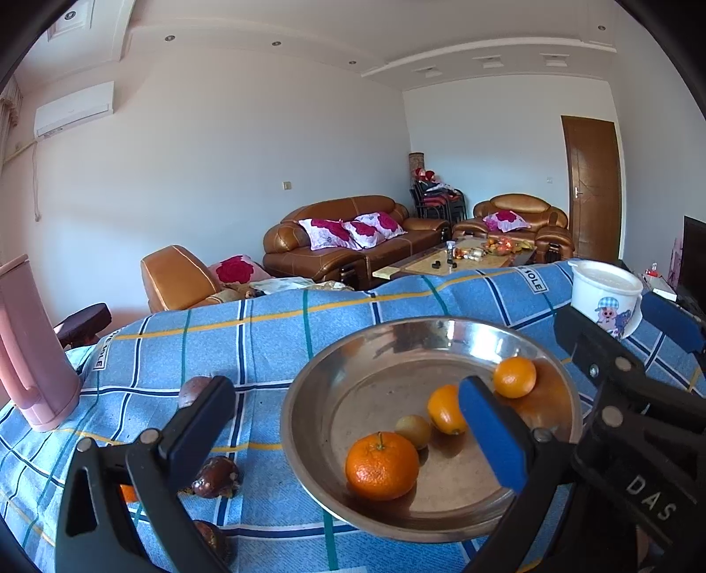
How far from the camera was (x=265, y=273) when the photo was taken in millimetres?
1899

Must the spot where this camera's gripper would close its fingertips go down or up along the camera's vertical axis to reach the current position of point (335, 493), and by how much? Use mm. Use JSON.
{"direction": "down", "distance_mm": 82}

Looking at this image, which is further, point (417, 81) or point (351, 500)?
point (417, 81)

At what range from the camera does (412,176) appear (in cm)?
400.8

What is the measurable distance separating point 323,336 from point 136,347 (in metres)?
0.25

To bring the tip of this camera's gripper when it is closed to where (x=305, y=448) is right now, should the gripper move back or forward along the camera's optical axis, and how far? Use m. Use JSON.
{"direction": "forward", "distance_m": 0.035}

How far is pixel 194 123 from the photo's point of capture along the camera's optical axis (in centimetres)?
180.4

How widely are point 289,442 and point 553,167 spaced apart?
14.074ft

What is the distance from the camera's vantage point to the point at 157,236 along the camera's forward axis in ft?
6.08

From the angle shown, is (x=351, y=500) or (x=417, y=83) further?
(x=417, y=83)

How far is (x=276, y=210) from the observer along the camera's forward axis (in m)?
2.62

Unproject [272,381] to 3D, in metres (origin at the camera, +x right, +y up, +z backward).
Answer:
(-0.076, -0.084, -0.269)

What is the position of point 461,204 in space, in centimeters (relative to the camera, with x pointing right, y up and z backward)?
(176.2, 147.5, -364.1)

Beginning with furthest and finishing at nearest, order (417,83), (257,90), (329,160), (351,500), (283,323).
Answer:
(417,83) > (329,160) > (257,90) > (283,323) > (351,500)

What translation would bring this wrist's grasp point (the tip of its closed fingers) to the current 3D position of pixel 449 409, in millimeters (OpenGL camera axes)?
(75, -42, -41)

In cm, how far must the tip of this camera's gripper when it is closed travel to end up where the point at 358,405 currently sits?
11.5

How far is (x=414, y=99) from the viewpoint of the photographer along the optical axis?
3.54 meters

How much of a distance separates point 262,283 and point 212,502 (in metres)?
1.53

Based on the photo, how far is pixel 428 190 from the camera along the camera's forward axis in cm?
359.1

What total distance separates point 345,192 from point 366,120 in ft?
4.09

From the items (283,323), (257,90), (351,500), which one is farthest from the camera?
(257,90)

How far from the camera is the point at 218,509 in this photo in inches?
5.28

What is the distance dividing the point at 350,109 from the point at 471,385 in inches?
154.15

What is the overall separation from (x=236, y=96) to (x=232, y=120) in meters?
0.32

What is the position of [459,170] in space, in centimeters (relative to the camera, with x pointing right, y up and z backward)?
(177.4, 204.2, -358.0)

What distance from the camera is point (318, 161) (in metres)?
2.85

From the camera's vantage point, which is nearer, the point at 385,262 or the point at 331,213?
the point at 385,262
